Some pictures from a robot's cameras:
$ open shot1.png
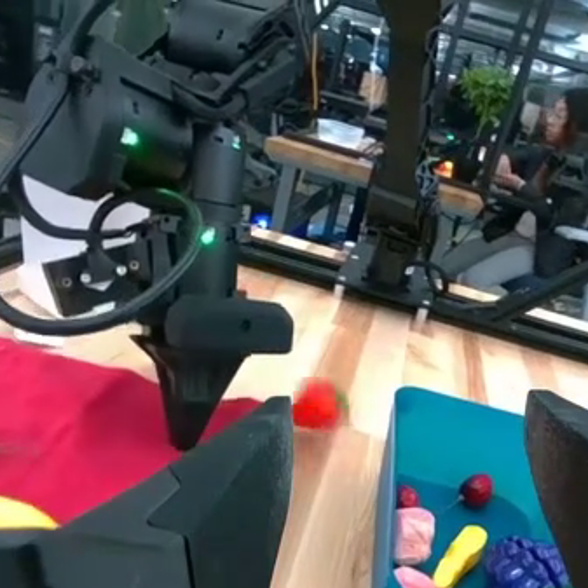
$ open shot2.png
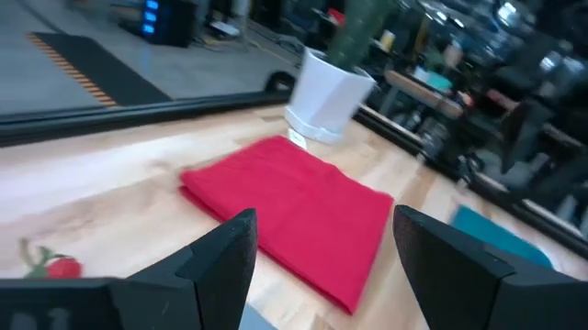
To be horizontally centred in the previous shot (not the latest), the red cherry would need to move left.
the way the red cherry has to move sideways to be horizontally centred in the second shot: right.
